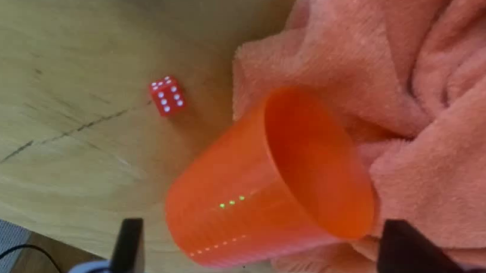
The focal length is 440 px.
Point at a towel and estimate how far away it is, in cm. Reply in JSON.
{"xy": [467, 170], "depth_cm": 19.3}
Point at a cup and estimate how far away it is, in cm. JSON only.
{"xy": [228, 194], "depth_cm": 19.1}
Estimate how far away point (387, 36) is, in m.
0.208
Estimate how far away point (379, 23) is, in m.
0.196
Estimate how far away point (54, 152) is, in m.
0.244
